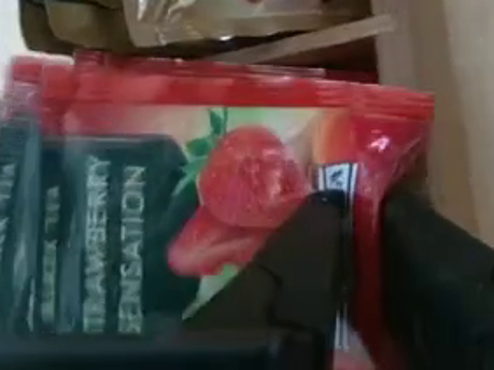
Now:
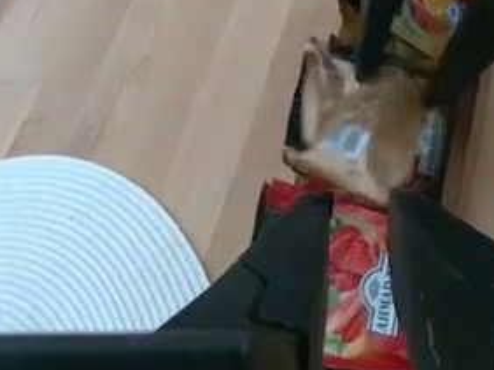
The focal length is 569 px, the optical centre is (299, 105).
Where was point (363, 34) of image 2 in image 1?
moved
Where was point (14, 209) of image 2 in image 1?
out of view
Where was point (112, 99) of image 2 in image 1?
out of view
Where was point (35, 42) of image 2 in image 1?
out of view
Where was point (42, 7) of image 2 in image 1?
out of view
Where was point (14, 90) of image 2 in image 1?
out of view
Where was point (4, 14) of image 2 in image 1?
out of view
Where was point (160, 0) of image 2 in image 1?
out of view
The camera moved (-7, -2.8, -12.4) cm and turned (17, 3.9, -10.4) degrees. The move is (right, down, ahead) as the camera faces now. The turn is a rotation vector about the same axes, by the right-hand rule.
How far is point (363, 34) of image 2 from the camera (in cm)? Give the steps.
In image 1: it moved, so can't triangulate
Depth ~ 23.0 cm
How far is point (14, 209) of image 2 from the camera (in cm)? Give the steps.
In image 1: out of view, so can't triangulate
Depth ~ 38.3 cm
